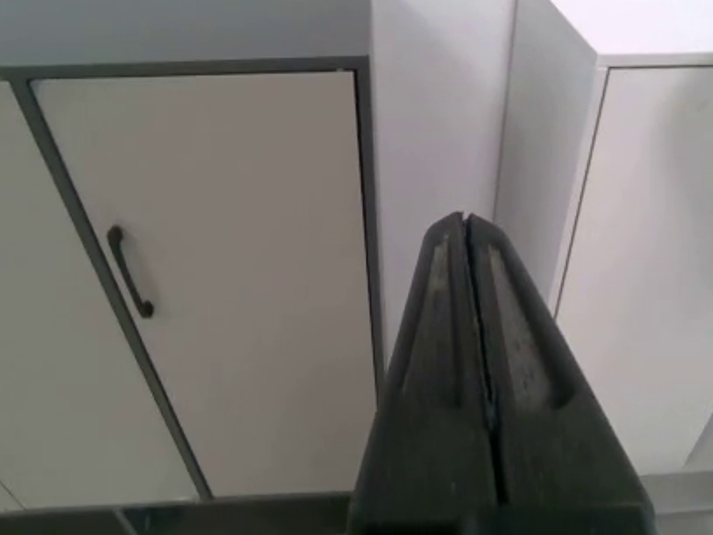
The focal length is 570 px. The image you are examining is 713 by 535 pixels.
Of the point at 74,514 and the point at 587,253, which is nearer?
the point at 587,253

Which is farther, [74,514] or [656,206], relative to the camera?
[74,514]

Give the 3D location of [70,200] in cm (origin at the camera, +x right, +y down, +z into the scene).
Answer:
(-23.4, -5.5, 49.4)

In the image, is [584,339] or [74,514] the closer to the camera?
[584,339]

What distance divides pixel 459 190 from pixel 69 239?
1.586ft

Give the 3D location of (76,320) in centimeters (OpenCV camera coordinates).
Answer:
(-27.0, 5.1, 58.2)

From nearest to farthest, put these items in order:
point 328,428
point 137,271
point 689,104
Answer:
point 689,104
point 137,271
point 328,428

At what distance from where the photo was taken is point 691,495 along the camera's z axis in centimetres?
83.9

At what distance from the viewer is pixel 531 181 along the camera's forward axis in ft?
1.984

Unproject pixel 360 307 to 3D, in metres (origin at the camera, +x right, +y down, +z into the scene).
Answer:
(0.005, 0.040, 0.573)

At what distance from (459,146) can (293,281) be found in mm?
327

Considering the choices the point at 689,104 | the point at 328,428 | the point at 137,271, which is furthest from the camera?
the point at 328,428

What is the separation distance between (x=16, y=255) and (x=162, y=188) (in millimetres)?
154

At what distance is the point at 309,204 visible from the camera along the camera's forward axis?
1.628 feet

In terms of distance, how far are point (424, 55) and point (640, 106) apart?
0.311 m

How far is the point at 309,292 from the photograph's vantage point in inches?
22.05

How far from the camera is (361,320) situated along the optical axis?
1.916 ft

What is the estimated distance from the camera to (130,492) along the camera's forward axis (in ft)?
2.556

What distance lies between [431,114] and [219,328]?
0.370m

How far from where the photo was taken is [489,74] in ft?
2.244

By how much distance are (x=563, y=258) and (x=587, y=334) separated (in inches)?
4.53

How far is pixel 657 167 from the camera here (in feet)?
1.515

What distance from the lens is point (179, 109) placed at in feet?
1.457
